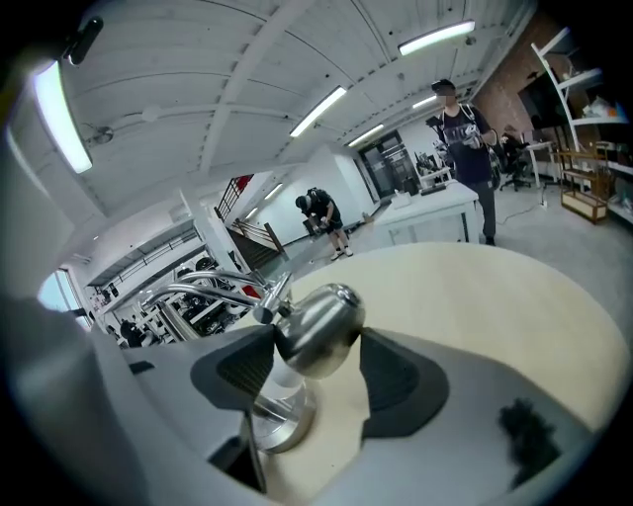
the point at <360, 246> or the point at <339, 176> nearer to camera I'd say the point at <360, 246>.
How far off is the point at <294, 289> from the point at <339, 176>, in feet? 14.5 feet
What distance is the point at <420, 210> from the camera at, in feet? Somewhere near 2.5 feet.
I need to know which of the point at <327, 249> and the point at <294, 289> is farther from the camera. The point at <327, 249> is the farther one.
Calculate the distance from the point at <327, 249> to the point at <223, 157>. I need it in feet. Roughly 10.8 feet.
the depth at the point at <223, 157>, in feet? 7.9 feet, roughly.
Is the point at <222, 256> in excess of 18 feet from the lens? Nope.
